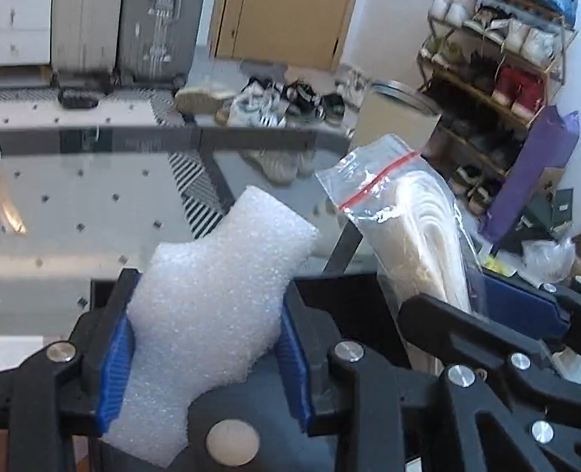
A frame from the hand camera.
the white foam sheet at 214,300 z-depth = 9.5 cm.
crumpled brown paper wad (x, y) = Not in frame.
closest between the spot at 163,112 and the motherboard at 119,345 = Not visible.
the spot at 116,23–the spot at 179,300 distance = 161.2 cm.
